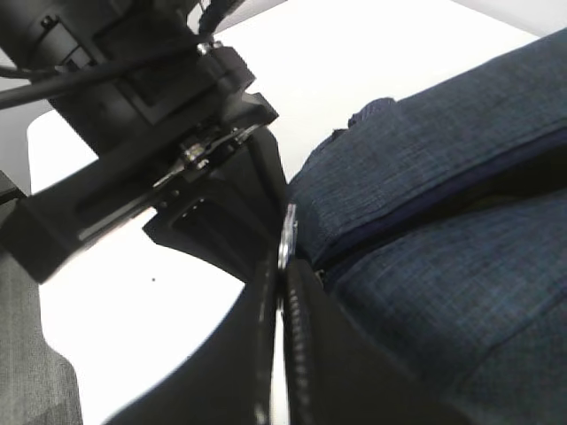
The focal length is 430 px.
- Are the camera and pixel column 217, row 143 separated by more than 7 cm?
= Yes
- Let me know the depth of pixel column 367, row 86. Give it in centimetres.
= 53.3
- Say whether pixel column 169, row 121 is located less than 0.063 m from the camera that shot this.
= No
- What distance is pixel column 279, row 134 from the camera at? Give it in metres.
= 0.514
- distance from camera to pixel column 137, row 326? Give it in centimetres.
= 38.4
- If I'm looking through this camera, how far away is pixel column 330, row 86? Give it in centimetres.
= 55.3
